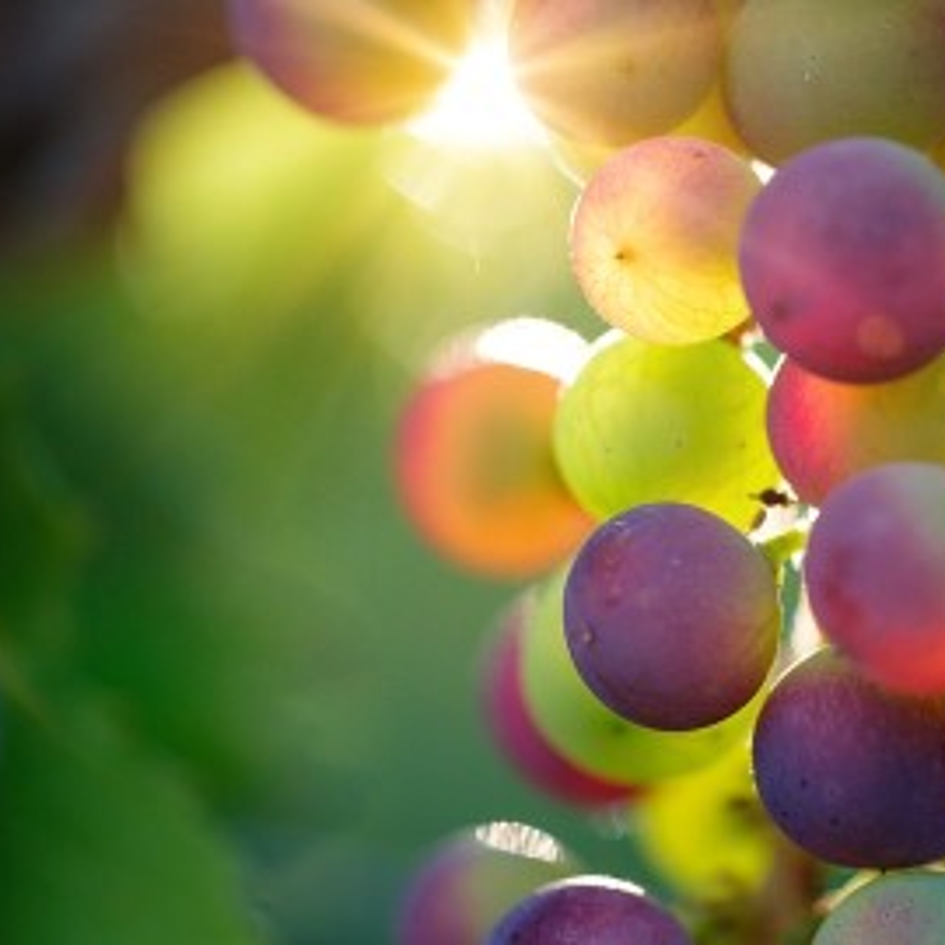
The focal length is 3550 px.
the green grape seen at (x=596, y=719) camera distance: 0.24m.
